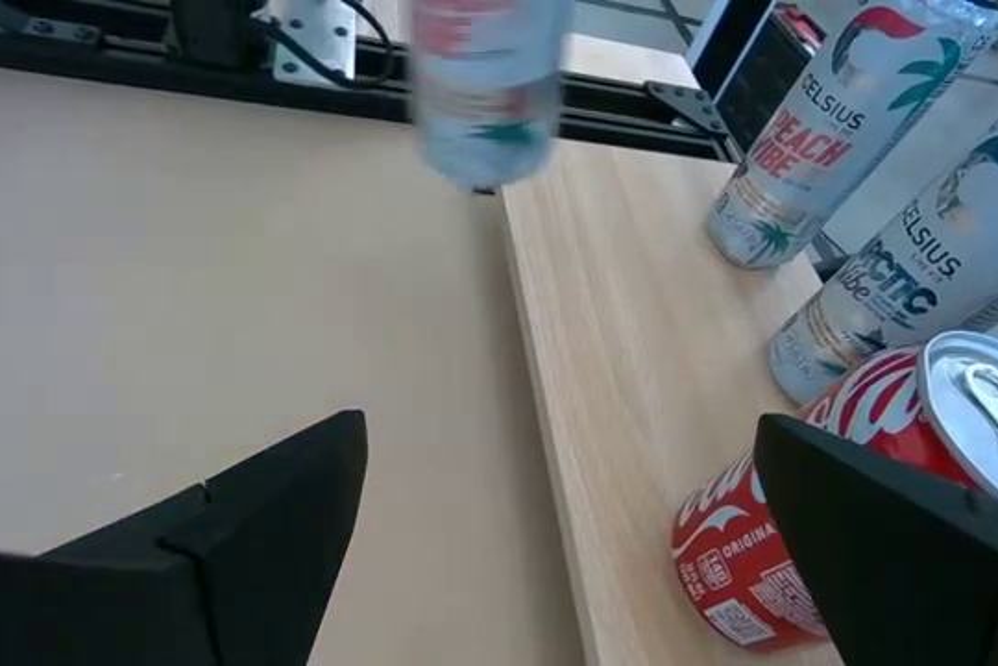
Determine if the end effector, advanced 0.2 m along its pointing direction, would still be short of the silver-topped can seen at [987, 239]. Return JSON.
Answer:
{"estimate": false}
